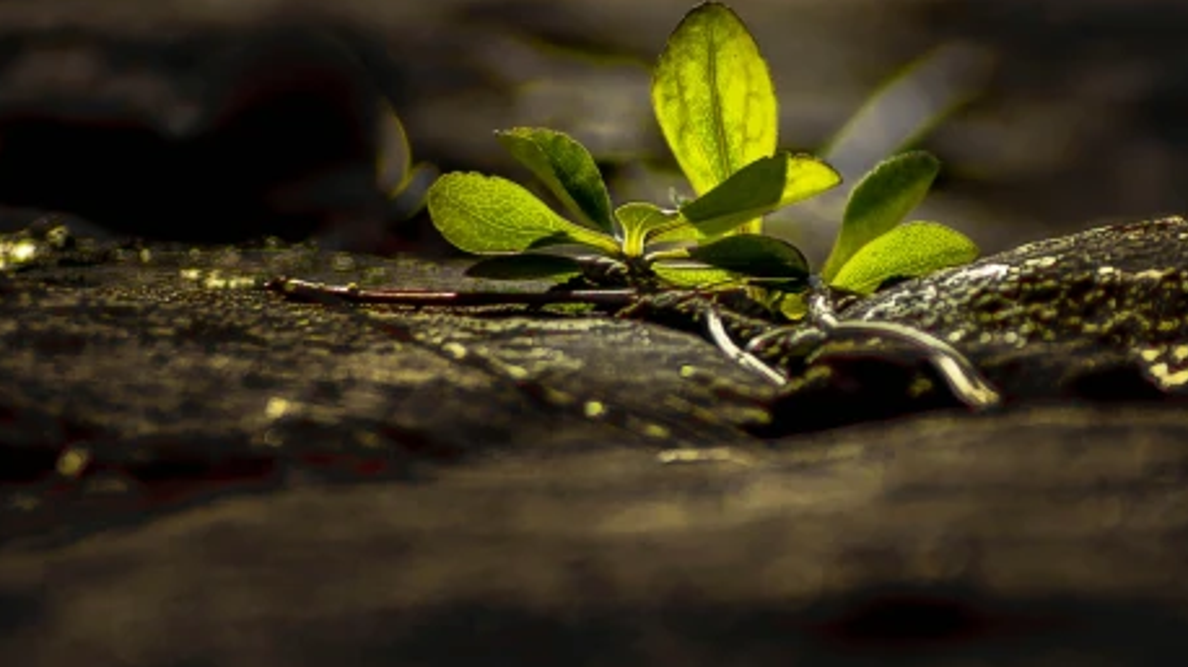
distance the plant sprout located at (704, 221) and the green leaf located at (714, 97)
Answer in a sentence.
They're about 1.7 cm apart.
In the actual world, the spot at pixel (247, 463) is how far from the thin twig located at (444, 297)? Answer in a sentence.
I get 5.3 cm.
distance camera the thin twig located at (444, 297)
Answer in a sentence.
It's roughly 27.6 cm from the lens.
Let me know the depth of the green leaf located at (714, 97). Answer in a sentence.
The camera is 27.4 cm from the green leaf located at (714, 97).
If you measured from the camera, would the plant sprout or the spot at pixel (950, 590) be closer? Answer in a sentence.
The spot at pixel (950, 590) is nearer the lens.
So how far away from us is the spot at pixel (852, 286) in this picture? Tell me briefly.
Looks like 27.5 cm.
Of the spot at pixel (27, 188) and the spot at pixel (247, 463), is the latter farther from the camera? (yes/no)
No
